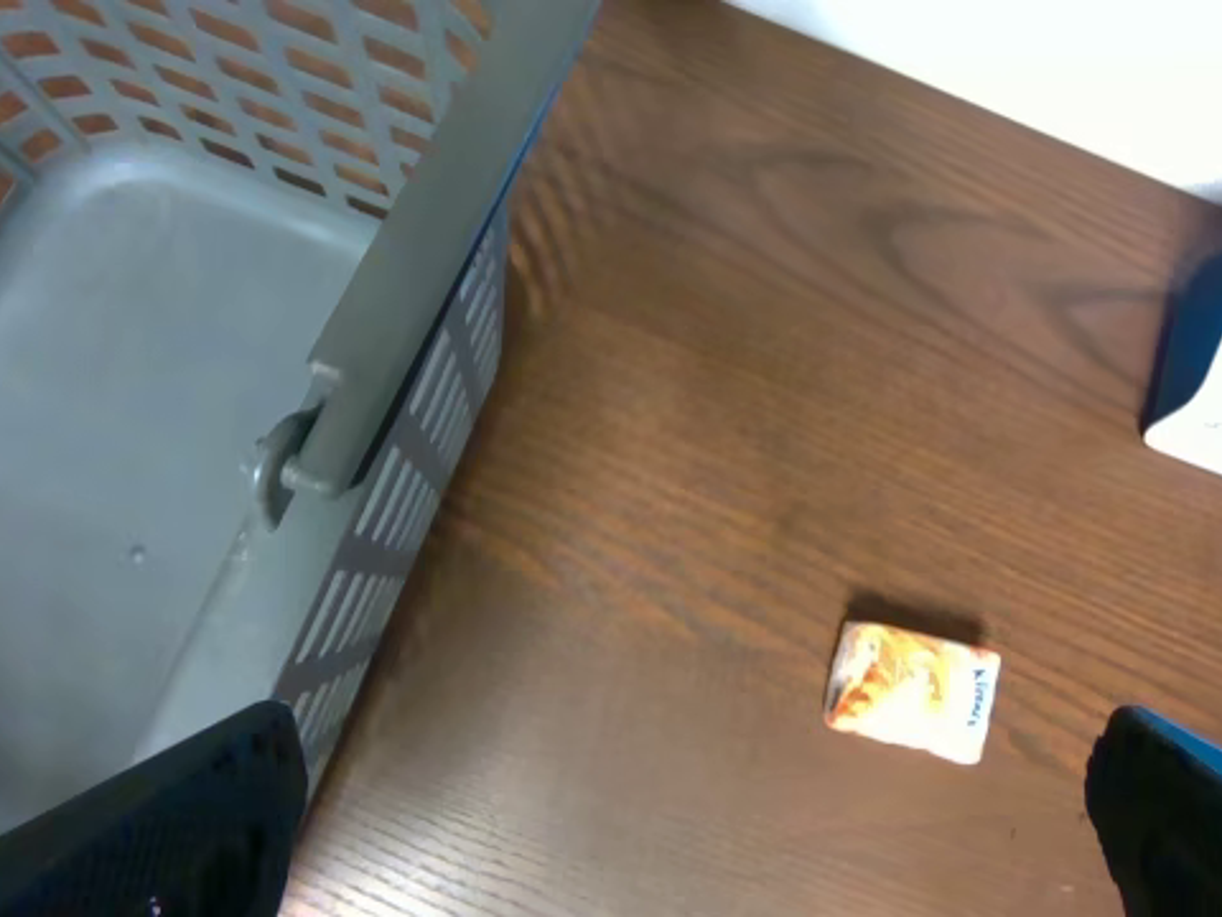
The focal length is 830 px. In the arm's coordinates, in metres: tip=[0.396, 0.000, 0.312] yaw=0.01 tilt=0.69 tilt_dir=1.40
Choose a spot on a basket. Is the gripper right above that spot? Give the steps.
Basket: pixel (189, 179)
Spot straight below the gripper: (594, 672)
Offset right in the picture ≈ -0.209 m
Offset up in the picture ≈ 0.237 m
Picture right, in the arm's axes = (cos(yaw), sin(yaw)) = (cos(0.01), sin(0.01)) = (1.000, 0.010)
Picture up, in the arm's axes = (-sin(yaw), cos(yaw)) = (-0.010, 1.000)
Move = offset right × picture right + offset up × picture up = -0.209 × (1.000, 0.010) + 0.237 × (-0.010, 1.000) = (-0.211, 0.235) m
Target = tip + move = (0.396, 0.000) + (-0.211, 0.235) = (0.185, 0.235) m
Distance to move = √((-0.211)² + 0.235²) = 0.316 m
Lined up (within 0.02 m)? 0.316 ≥ 0.02, so no
